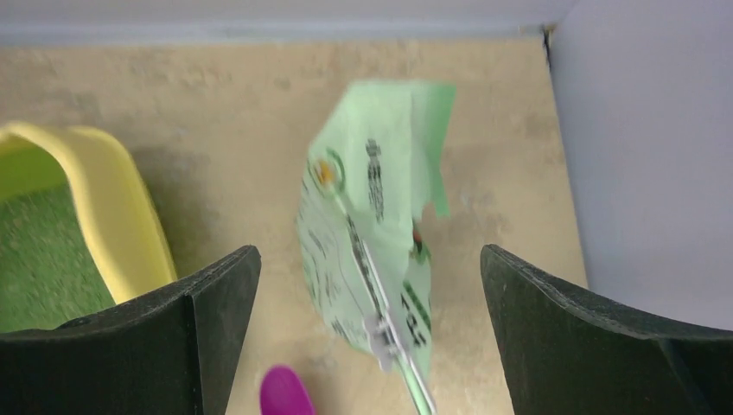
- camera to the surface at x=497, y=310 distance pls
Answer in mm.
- 130 mm
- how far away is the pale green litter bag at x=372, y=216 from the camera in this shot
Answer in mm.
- 314 mm
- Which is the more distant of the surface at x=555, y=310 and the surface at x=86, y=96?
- the surface at x=86, y=96
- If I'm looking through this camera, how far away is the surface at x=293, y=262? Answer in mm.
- 486 mm
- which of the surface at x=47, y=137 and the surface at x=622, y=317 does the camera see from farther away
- the surface at x=47, y=137
